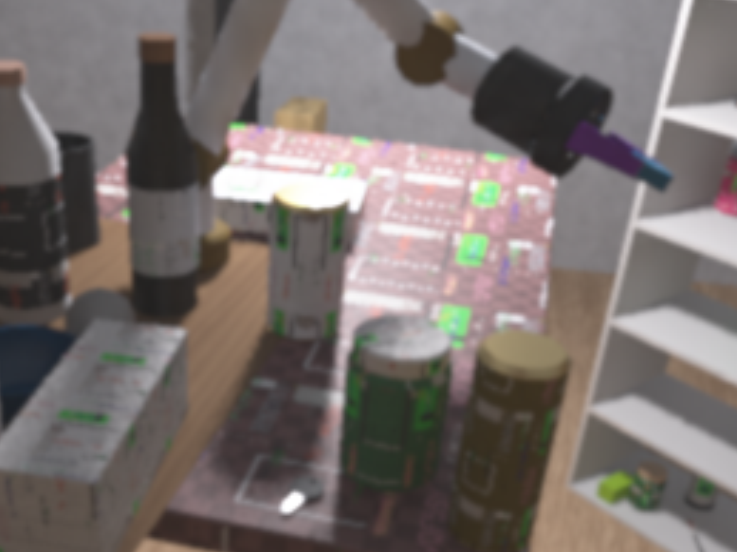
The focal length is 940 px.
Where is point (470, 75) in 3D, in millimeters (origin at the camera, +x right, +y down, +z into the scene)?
(88, -172, 858)

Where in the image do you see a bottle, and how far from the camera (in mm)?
(160, 189), 773 mm

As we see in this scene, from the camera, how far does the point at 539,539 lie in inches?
75.88

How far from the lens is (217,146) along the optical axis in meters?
0.88

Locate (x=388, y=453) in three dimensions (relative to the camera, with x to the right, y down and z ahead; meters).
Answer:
(0.013, 0.115, 0.599)

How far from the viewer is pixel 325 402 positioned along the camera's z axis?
2.348 ft

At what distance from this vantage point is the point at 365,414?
59.4 centimetres

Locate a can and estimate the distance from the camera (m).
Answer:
(507, 439), 0.529 m

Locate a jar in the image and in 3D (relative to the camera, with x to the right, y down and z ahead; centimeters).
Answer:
(394,402), at (1.6, 7.9, 58.3)

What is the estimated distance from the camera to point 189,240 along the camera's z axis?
806 millimetres

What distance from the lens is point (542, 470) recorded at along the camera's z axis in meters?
0.55

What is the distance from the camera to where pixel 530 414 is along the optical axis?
1.713ft

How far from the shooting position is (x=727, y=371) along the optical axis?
1.76m

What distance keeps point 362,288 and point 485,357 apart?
390 millimetres
